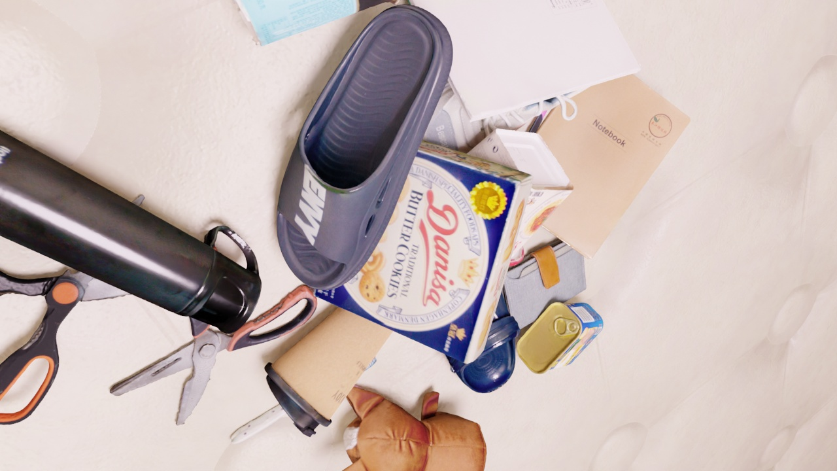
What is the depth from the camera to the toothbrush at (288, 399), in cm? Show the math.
Edge pixels: (241, 426), (327, 426)
Actual size across the line of sight ≈ 10.0 cm
Apparent size = 327 - 241 = 86 px
Focal length ≈ 600 px
Depth = focal length · actual size / apparent size = 600 · 10.0 / 86 = 69.8 cm
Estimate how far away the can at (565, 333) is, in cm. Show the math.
Edge pixels: (588, 304), (528, 368)
Actual size across the line of sight ≈ 12.2 cm
Apparent size = √((588 - 528)² + (368 - 304)²) = 88 px
Depth = focal length · actual size / apparent size = 600 · 12.2 / 88 = 83.2 cm
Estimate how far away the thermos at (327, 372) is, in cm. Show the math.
Edge pixels: (286, 413), (389, 329)
Actual size across the line of sight ≈ 14.3 cm
Apparent size = √((389 - 286)² + (413 - 329)²) = 133 px
Depth = focal length · actual size / apparent size = 600 · 14.3 / 133 = 64.5 cm
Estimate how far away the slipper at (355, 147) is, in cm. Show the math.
Edge pixels: (414, 7), (301, 282)
Actual size across the line of sight ≈ 25.6 cm
Apparent size = √((414 - 301)² + (282 - 7)²) = 297 px
Depth = focal length · actual size / apparent size = 600 · 25.6 / 297 = 51.7 cm
